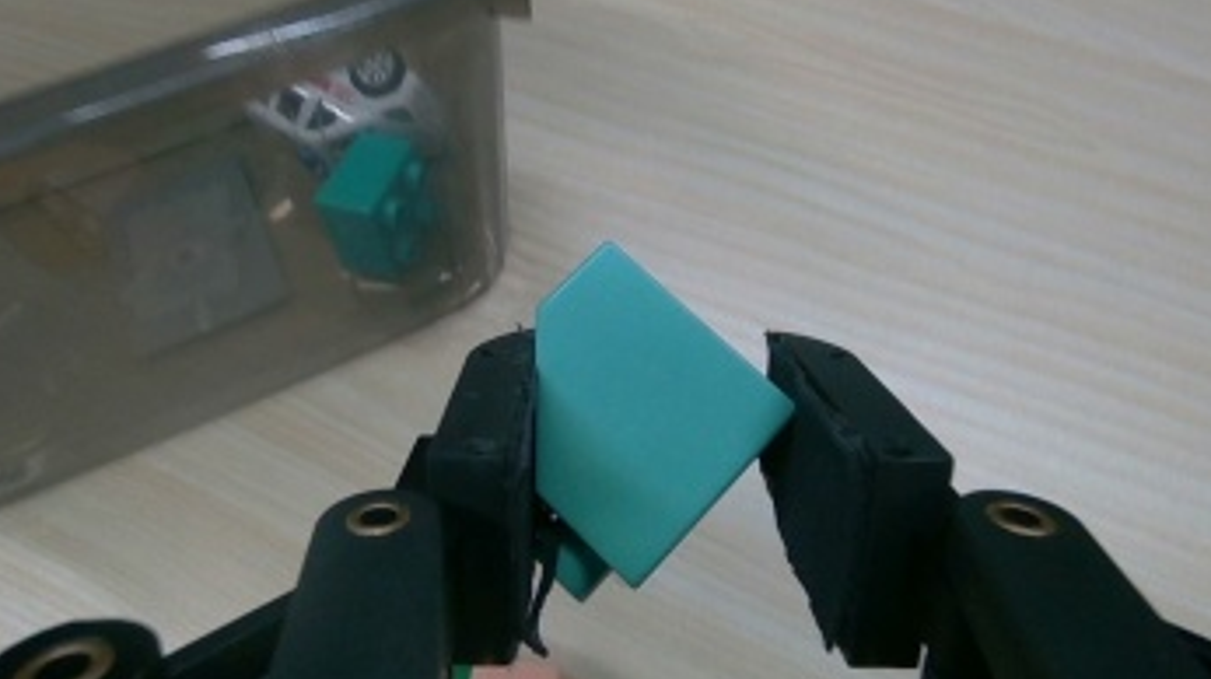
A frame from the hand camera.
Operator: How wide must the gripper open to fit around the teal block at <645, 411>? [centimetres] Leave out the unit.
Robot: 2.9
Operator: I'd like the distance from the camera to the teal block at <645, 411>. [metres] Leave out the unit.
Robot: 0.090
